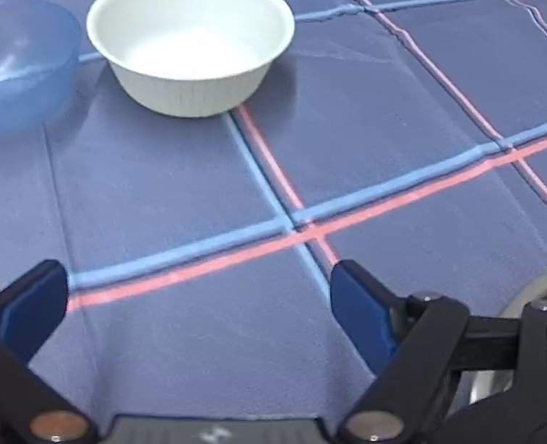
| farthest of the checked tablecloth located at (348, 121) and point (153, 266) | the checked tablecloth located at (348, 121) |
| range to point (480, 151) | 12.1 in |
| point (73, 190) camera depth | 10.0 in |
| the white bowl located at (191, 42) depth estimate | 12.6 in |
